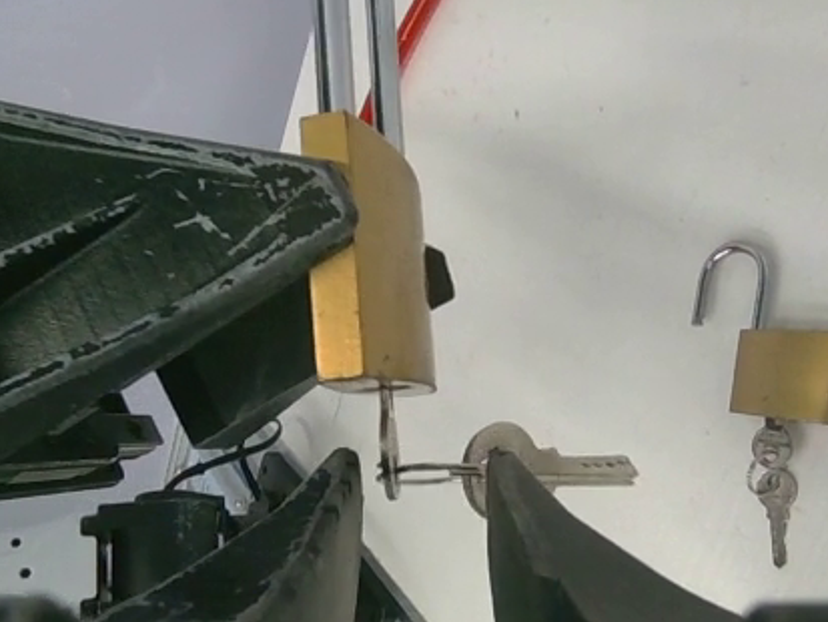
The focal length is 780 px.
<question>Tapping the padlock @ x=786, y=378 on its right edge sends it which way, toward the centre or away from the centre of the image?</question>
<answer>toward the centre</answer>
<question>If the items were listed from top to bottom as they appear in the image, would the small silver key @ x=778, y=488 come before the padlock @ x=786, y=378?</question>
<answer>no</answer>
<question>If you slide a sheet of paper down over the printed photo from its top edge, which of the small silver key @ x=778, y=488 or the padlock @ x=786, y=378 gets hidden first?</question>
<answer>the padlock</answer>
